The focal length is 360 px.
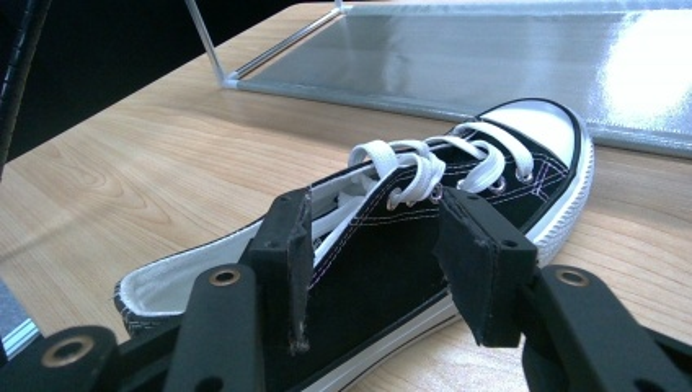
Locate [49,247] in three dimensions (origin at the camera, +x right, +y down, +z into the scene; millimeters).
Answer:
(-234, 41, 279)

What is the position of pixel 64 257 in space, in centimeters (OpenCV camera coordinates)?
(-21.3, 4.7, 26.6)

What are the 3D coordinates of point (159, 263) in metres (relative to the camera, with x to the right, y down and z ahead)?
(-0.061, 0.022, 0.115)

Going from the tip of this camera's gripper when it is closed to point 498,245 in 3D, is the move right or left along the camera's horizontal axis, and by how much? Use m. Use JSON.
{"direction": "right", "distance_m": 0.022}

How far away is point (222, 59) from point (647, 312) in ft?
1.757

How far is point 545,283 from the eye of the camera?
66 mm

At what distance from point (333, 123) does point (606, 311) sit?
289 millimetres

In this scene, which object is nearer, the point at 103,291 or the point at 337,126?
the point at 103,291

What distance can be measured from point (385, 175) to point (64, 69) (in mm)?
997

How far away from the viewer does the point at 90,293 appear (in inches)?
9.21

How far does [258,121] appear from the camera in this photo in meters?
0.360

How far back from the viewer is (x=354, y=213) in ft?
0.438

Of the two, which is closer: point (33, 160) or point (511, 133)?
point (511, 133)

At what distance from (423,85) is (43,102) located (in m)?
0.926

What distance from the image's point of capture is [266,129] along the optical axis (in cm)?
34.4

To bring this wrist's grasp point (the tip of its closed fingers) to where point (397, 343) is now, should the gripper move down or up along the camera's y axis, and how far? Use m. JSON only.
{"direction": "down", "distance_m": 0.057}

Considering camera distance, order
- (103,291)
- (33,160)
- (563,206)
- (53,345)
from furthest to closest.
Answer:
(33,160), (103,291), (563,206), (53,345)

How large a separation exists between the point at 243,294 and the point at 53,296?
0.844 ft

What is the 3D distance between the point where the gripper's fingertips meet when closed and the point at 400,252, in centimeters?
4.1

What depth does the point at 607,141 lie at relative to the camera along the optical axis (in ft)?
0.769

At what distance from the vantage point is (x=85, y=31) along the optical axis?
2.670 ft

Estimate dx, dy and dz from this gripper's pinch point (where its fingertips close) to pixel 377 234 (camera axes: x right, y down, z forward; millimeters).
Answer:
(4, 9, 29)

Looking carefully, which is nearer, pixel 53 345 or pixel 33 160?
pixel 53 345

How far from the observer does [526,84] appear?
30.8 cm

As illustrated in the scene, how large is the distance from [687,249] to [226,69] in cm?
49.4

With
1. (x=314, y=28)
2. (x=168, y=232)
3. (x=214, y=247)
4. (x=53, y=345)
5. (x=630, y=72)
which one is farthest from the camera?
(x=314, y=28)

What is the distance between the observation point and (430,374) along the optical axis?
0.515ft
